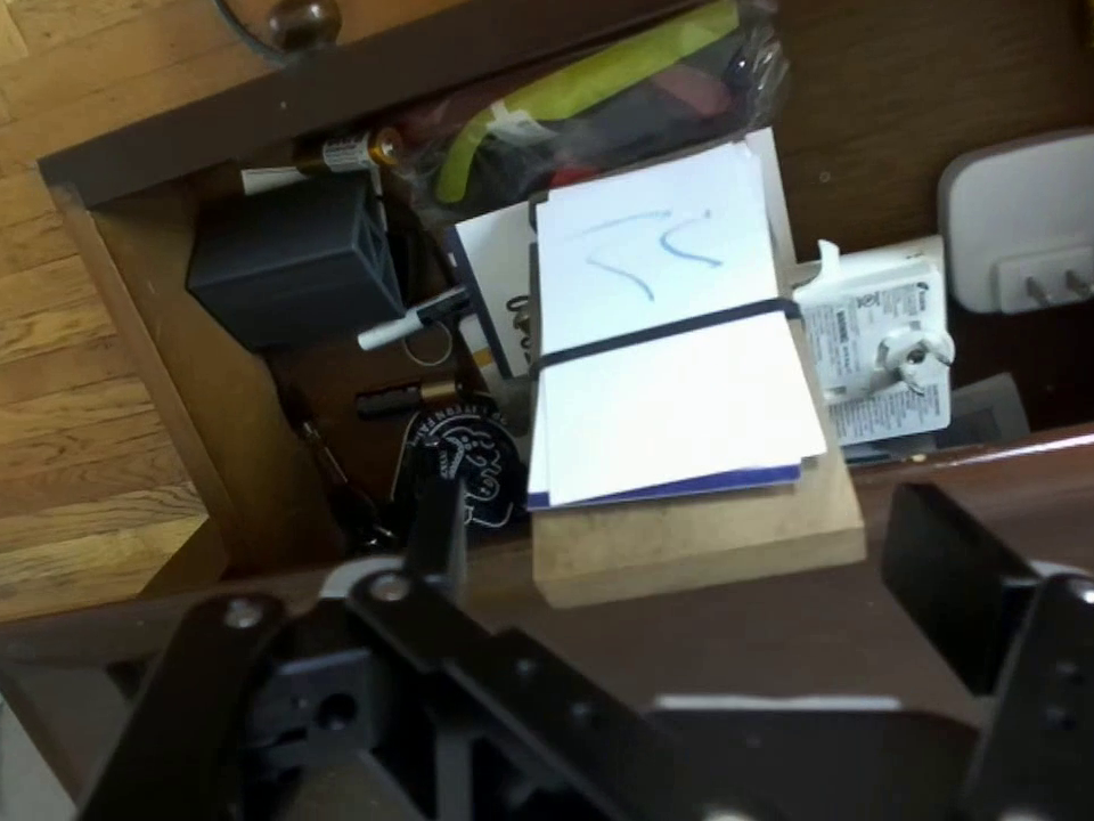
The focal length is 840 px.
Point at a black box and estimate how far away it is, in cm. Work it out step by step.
Pixel: (294, 283)
Endpoints: (188, 289), (387, 243)
Span in the image = sqrt((387 - 188)**2 + (289 - 243)**2) = 204 px
Actual span ~ 8.1 cm
Distance from the camera = focal length * actual span / span in the image = 840 * 8.1 / 204 = 33.4 cm
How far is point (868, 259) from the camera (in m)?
0.298
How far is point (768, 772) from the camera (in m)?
0.084
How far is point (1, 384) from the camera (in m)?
1.093
